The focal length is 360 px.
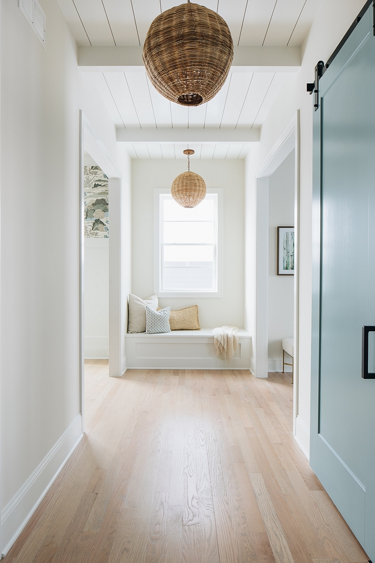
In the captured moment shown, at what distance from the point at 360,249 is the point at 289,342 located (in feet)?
9.46

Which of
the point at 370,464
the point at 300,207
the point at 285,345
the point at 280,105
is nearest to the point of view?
the point at 370,464

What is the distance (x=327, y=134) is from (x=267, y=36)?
1002 millimetres

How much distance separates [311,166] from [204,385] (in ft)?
8.31

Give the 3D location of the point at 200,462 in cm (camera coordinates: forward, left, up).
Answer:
(228, -8, -114)

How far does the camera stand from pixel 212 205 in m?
5.23

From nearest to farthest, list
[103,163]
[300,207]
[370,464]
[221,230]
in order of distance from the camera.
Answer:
[370,464]
[300,207]
[103,163]
[221,230]

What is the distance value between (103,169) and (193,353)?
95.6 inches

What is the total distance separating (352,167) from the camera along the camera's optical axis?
64.3 inches

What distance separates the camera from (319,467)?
2.03 m

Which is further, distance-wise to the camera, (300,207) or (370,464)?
(300,207)

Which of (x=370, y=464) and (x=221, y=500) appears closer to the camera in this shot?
(x=370, y=464)

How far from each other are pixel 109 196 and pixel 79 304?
1983mm

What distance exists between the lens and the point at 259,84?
9.82 ft

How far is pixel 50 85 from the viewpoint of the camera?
2.05 m

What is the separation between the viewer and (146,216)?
17.0ft

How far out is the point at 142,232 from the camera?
5180mm

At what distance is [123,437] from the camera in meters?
2.65

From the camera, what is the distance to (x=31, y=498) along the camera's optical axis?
69.9 inches

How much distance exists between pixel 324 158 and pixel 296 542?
74.1 inches

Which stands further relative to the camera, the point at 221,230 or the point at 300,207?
the point at 221,230

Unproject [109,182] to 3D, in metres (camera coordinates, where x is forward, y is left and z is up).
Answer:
(4.21, 0.91, 1.16)

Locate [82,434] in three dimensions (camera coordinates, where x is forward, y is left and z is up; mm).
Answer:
(2674, 774, -1129)
